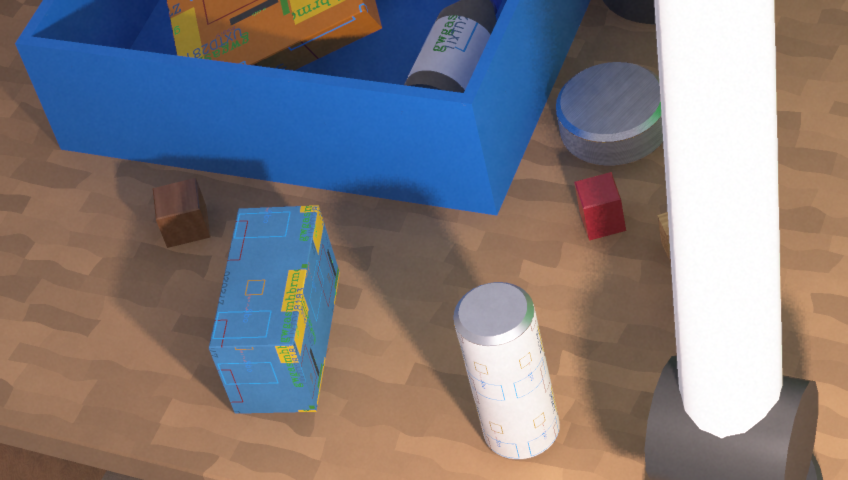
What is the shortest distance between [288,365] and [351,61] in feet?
1.18

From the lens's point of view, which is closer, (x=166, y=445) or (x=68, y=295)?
(x=166, y=445)

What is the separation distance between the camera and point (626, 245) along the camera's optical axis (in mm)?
1617

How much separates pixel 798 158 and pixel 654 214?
0.385ft

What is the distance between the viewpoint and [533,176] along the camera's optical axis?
168.0 centimetres

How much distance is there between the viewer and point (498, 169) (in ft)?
5.40

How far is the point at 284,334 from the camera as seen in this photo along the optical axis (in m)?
1.52

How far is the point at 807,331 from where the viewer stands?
5.038 feet

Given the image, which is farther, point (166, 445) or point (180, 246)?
point (180, 246)

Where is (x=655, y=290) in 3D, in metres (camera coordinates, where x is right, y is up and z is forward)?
(0.167, -0.036, 1.584)

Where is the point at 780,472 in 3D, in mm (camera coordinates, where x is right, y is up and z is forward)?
(215, -140, 1328)

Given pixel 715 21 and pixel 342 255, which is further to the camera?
pixel 342 255

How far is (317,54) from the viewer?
1.71 metres

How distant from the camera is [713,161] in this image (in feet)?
3.94

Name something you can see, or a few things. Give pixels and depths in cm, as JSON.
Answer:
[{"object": "can", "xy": [507, 370], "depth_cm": 142.9}]

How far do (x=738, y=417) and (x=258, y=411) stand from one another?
394 millimetres

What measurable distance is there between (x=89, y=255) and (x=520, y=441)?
413mm

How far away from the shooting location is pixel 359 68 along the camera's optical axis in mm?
1790
